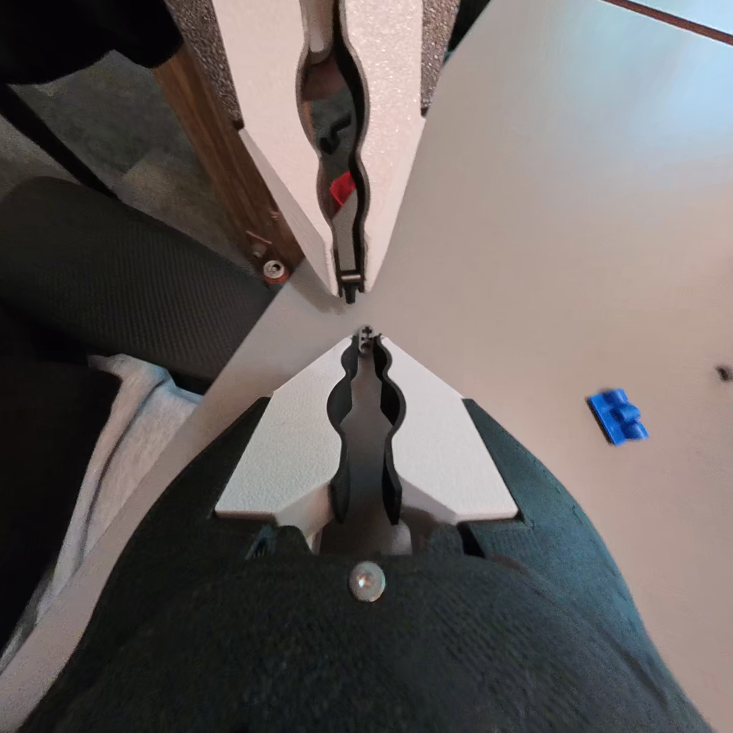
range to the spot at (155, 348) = 19.0 centimetres.
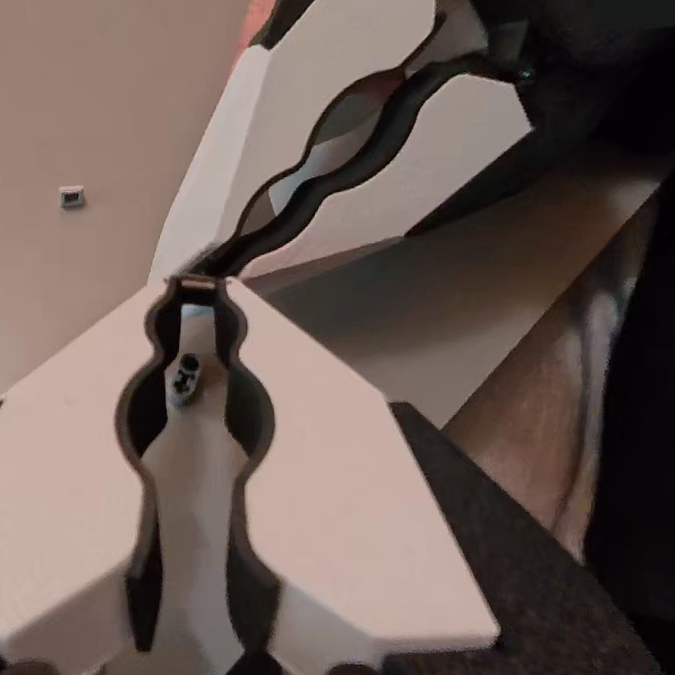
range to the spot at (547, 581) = 7.7 centimetres.
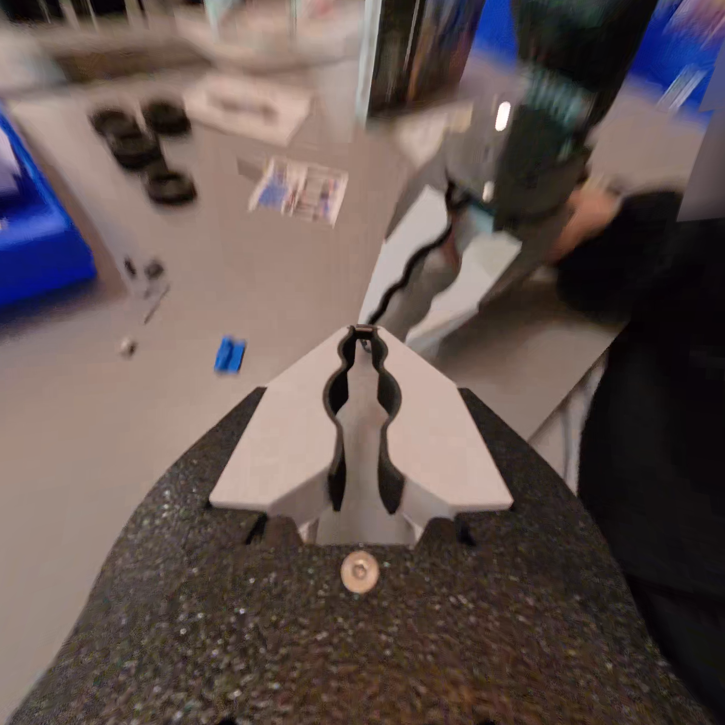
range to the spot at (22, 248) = 17.7 centimetres.
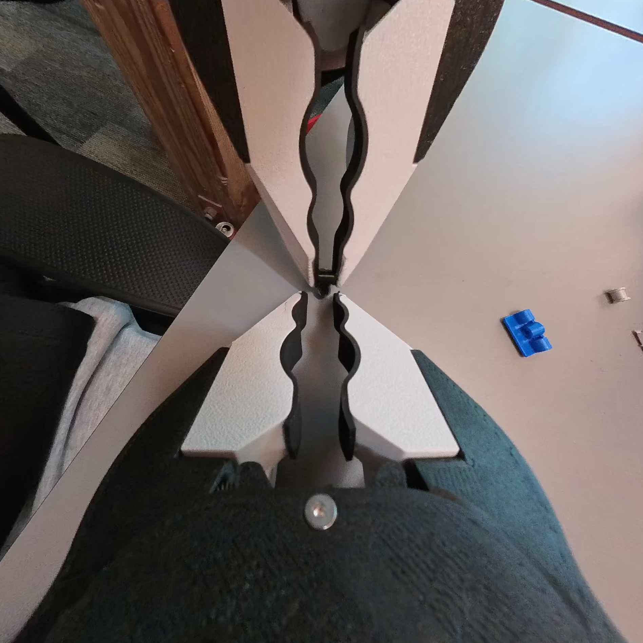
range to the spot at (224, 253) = 16.0 centimetres.
